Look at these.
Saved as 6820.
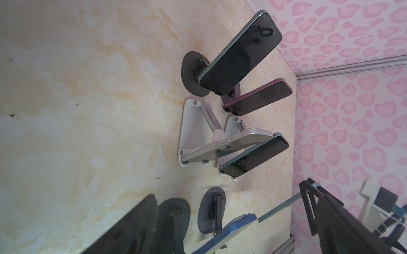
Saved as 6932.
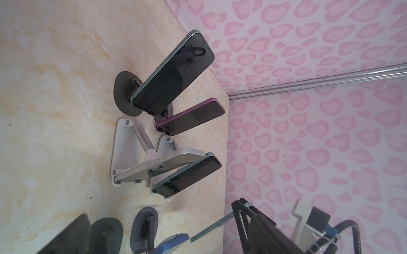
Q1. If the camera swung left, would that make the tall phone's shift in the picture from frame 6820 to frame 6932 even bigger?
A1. no

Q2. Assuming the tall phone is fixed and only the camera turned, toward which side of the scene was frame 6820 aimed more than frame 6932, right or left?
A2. left

